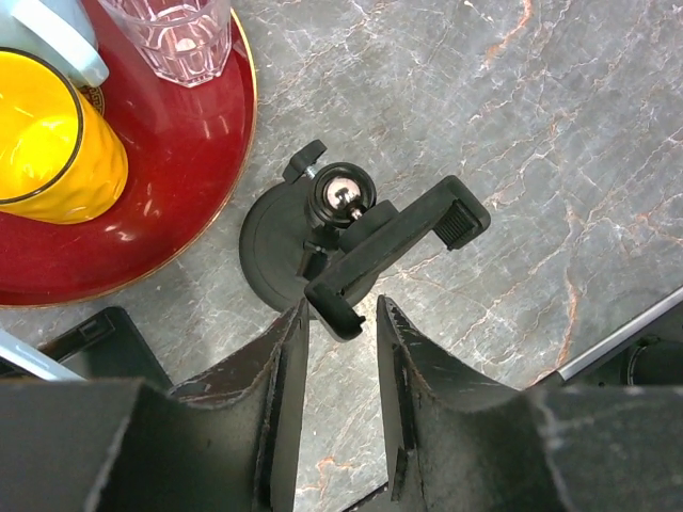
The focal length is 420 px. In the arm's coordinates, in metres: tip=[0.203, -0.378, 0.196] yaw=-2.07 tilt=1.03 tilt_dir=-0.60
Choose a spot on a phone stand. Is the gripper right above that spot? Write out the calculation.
Phone stand: at (397, 238)
Going straight down, the gripper lands at: (343, 309)
Gap right in the picture ≈ 0.017 m
Gap up in the picture ≈ 0.024 m
Picture right, in the arm's axes = (cos(yaw), sin(yaw)) = (cos(-2.07), sin(-2.07)) = (-0.479, -0.878)
Picture up, in the arm's axes = (-sin(yaw), cos(yaw)) = (0.878, -0.479)
Move = gap right · picture right + gap up · picture up = 0.017 · (-0.479, -0.878) + 0.024 · (0.878, -0.479) = (0.013, -0.026) m
Target = tip + move = (0.203, -0.378) + (0.013, -0.026) = (0.216, -0.404) m
Length of the move = √(0.013² + (-0.026)²) = 0.029 m
Lined up (within 0.02 m)? 0.029 ≥ 0.02, so no
